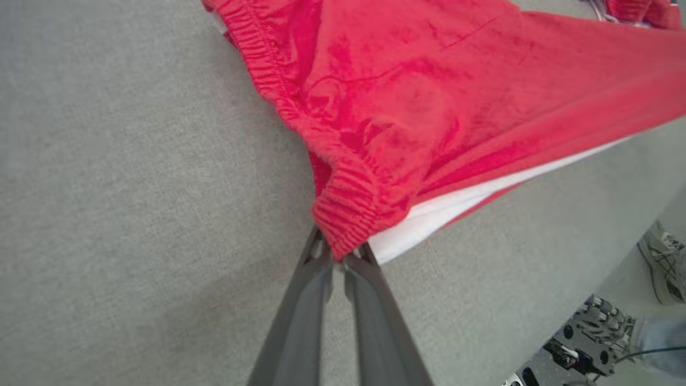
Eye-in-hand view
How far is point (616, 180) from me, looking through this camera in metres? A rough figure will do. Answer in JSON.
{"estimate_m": 0.28}

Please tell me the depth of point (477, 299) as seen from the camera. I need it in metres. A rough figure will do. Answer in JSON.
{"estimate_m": 0.20}

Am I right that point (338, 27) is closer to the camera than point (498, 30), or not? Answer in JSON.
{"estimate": true}

